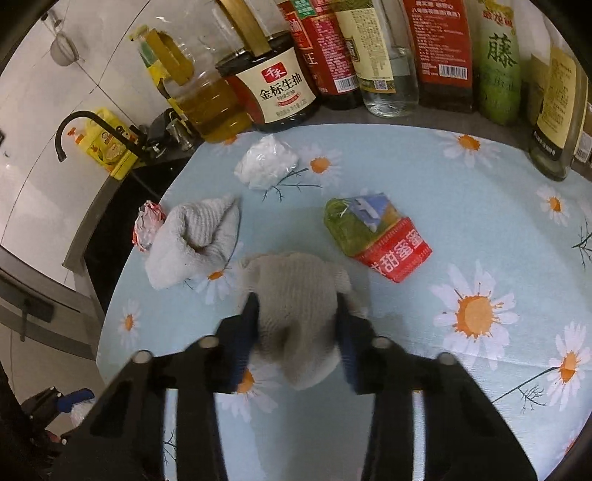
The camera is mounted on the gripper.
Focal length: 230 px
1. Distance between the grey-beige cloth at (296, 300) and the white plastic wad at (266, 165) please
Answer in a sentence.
It's about 13 cm.
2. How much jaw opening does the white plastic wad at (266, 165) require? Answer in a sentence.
It measures about 5 cm.
